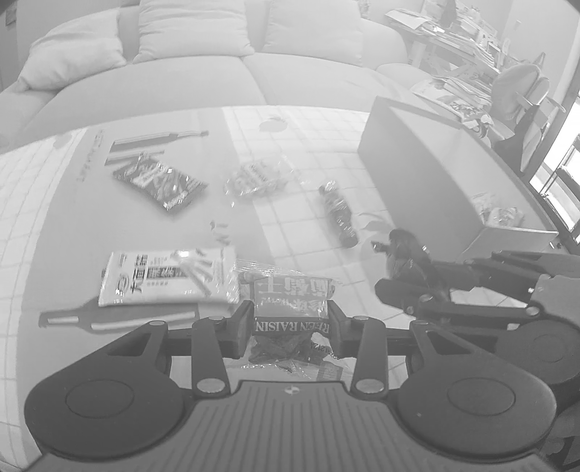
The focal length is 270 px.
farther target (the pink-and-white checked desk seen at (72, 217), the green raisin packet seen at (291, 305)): the pink-and-white checked desk
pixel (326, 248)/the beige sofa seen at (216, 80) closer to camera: pixel (326, 248)
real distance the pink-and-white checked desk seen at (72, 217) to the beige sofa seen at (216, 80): 530 millimetres
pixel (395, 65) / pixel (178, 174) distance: 1385 millimetres
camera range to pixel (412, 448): 38 millimetres
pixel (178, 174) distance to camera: 324 millimetres
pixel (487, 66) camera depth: 824 millimetres
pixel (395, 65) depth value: 1147 millimetres
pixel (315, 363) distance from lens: 133 millimetres
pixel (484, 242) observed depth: 216 millimetres
